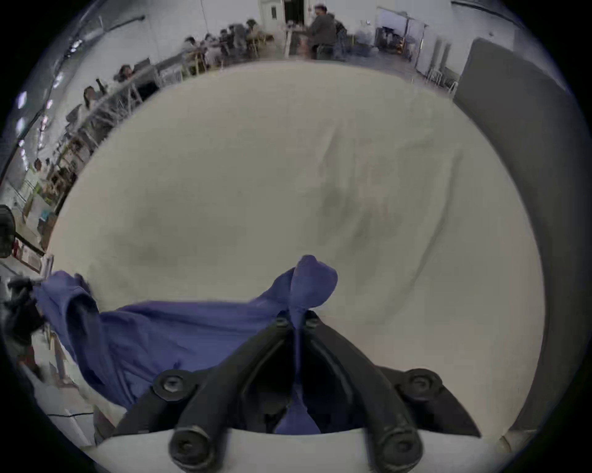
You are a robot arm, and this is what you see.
Given point 415,277 and point 386,197, the farther one from the lens is point 386,197.
Looking at point 341,265 and point 149,203, what sits nearer the lens is point 341,265.
The image puts point 341,270 at a depth of 0.19 m.
The depth at point 379,285 is 0.18 m.
Measured in 3D, the distance from point 341,265 to point 415,277 is 0.10 m.
The range from the camera to point 400,265 is 0.19 m.
Measured point to point, point 400,265 and point 149,203 are 0.42 m apart.
